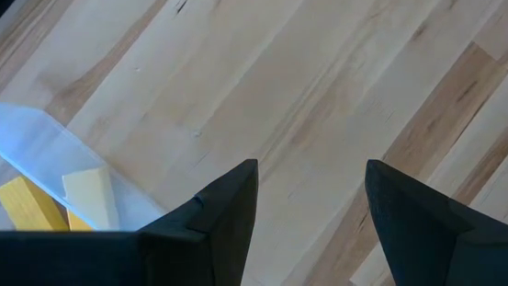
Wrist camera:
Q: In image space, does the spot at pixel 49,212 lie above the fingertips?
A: no
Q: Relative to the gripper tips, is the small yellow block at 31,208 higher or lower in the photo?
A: lower
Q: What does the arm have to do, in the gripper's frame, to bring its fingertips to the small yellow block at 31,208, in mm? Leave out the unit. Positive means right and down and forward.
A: (-207, 82, 91)
